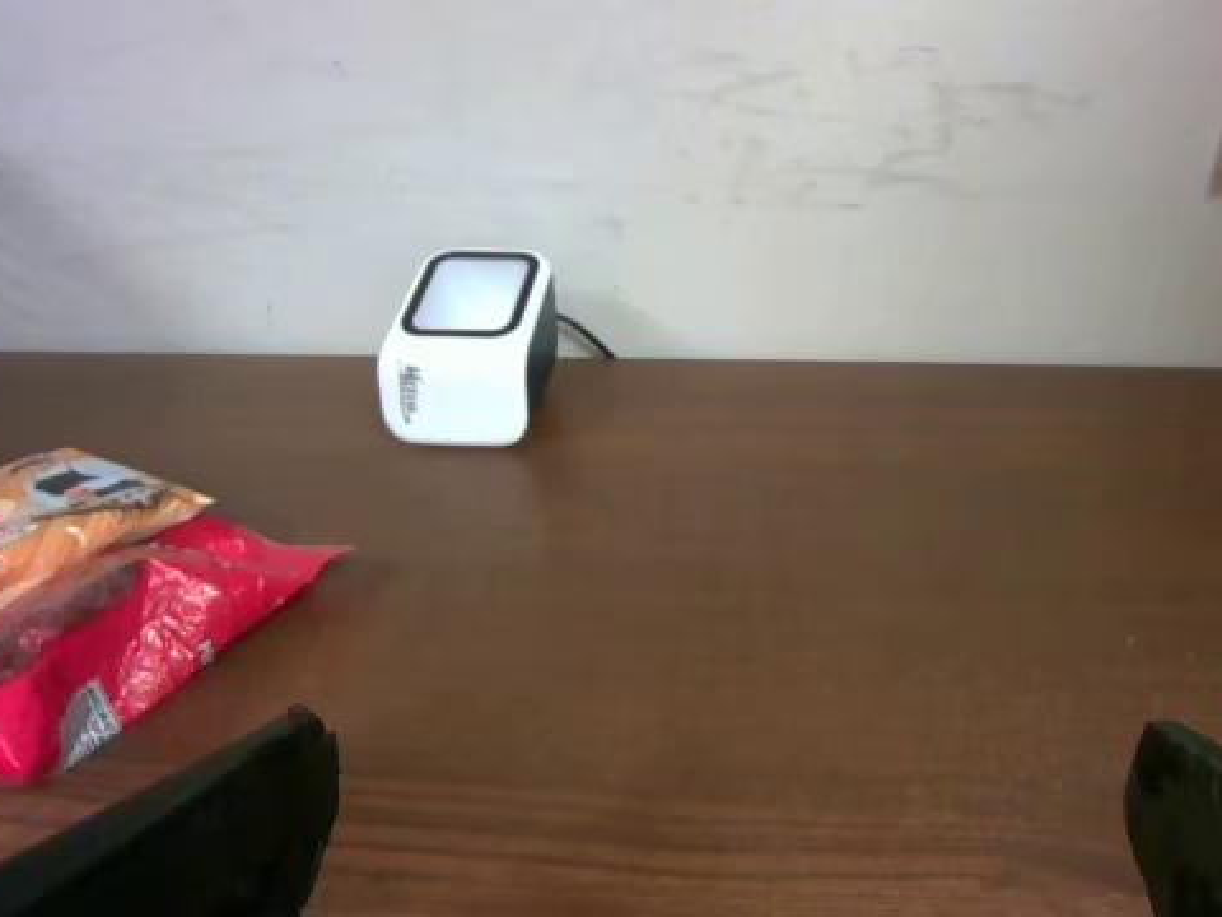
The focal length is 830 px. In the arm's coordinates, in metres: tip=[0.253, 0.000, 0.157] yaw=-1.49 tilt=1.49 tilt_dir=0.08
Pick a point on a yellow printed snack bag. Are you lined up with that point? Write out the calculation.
Yellow printed snack bag: pixel (31, 518)
Going straight down, the gripper lands: below the image
Offset right in the image ~ -0.309 m
Offset up in the image ~ 0.234 m
Image right, in the arm's axes = (cos(yaw), sin(yaw)) = (cos(-1.49), sin(-1.49)) = (0.081, -0.997)
Image up, in the arm's axes = (-sin(yaw), cos(yaw)) = (0.997, 0.081)
Move = offset right * image right + offset up * image up = -0.309 * (0.081, -0.997) + 0.234 * (0.997, 0.081) = (0.208, 0.327) m
Target = tip + move = (0.253, 0.000) + (0.208, 0.327) = (0.461, 0.327) m
Distance to move = sqrt(0.208**2 + 0.327**2) = 0.388 m
Lined up (within 0.02 m)? 0.388 >= 0.02, so no
